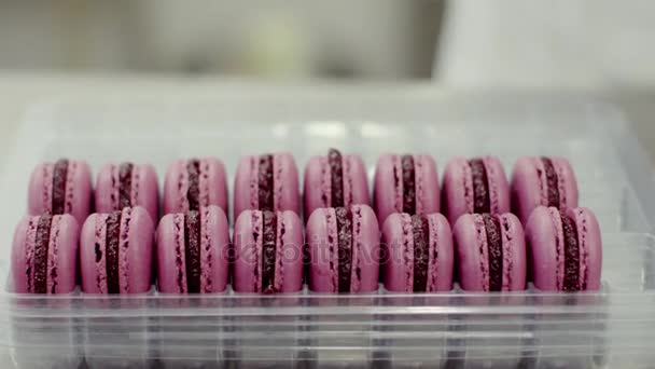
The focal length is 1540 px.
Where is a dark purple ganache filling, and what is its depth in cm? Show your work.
Location: (344, 247)
Edge pixels: (344, 207), (345, 291)
Span in the image = √((345 - 344)² + (291 - 207)²) = 84 px
Real span ≈ 3.4 cm
Distance = focal length · real span / span in the image = 1540 · 3.4 / 84 = 62.3 cm
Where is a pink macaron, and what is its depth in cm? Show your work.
Location: (344, 249)
Edge pixels: (343, 207), (344, 292)
Span in the image = √((344 - 343)² + (292 - 207)²) = 85 px
Real span ≈ 3.4 cm
Distance = focal length · real span / span in the image = 1540 · 3.4 / 85 = 61.6 cm
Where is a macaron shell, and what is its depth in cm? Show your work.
Location: (365, 249)
Edge pixels: (364, 205), (365, 291)
Span in the image = √((365 - 364)² + (291 - 205)²) = 86 px
Real span ≈ 3.5 cm
Distance = focal length · real span / span in the image = 1540 · 3.5 / 86 = 62.7 cm
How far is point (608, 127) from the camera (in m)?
0.75
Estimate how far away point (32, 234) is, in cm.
62.3
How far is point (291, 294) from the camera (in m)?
0.61
